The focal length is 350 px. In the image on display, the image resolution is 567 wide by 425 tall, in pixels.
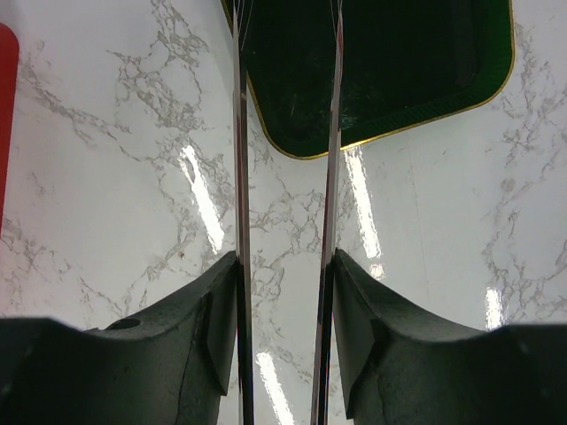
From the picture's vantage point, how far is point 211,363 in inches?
3.55

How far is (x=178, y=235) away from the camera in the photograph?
11.12 inches

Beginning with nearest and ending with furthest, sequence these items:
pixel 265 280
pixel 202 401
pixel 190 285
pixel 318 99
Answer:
1. pixel 202 401
2. pixel 190 285
3. pixel 318 99
4. pixel 265 280

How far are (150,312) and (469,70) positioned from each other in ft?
0.903

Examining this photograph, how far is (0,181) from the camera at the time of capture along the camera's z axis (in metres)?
0.253

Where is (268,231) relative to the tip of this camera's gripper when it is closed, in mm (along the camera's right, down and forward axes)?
(-15, -4, 139)

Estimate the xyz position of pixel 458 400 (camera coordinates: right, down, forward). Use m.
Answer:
(0.022, 0.024, 0.045)

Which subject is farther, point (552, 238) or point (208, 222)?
point (552, 238)

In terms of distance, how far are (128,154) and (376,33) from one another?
0.201 meters

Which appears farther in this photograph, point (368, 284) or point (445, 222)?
point (445, 222)

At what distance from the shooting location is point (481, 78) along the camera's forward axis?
10.01 inches

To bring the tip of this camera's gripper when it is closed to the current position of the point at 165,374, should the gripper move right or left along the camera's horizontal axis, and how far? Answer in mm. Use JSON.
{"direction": "left", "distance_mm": 19}

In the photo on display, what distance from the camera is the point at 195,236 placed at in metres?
0.284

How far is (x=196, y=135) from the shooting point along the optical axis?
259 millimetres

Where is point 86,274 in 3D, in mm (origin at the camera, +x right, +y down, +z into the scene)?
(-168, 50, 286)

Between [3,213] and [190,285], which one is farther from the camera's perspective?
[3,213]

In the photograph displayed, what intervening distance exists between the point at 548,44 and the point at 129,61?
308 mm

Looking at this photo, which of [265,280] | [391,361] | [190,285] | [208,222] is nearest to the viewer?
[391,361]

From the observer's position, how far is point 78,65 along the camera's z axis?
0.776ft

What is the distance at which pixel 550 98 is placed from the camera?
27.3 centimetres

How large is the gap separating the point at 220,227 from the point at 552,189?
28.7cm

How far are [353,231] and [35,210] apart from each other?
9.95 inches

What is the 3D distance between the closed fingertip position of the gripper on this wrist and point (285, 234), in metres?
0.141

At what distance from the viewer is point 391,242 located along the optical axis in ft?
0.988

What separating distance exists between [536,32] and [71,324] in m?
0.442

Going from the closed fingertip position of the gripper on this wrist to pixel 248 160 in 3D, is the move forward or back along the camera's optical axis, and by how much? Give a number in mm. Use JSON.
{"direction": "forward", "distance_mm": 118}

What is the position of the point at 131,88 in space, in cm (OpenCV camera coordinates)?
(-11.1, -8.9, 24.4)
